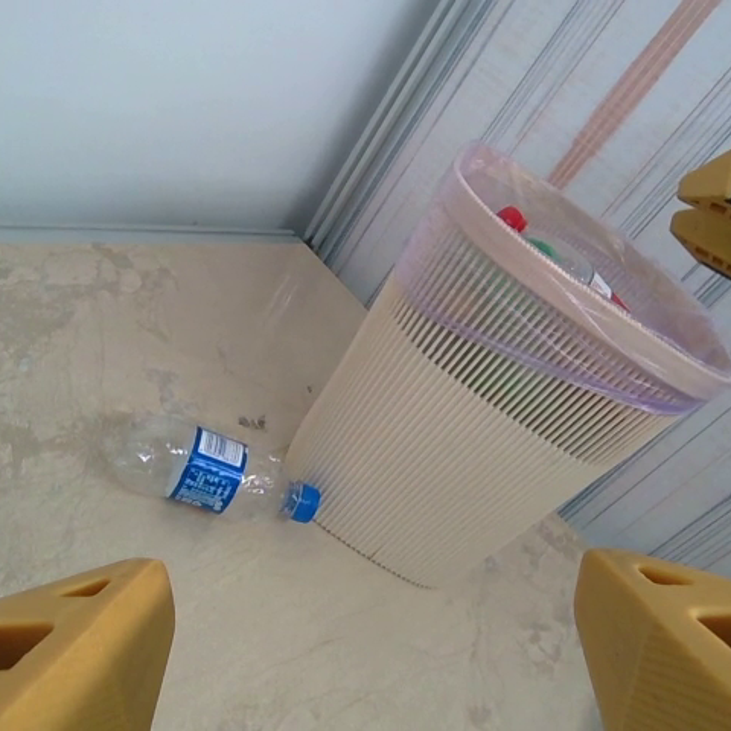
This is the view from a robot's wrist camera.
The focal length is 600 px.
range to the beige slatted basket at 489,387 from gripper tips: 33 centimetres.
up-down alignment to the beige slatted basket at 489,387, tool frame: 12 centimetres down.
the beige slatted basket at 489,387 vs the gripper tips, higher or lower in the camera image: Higher.
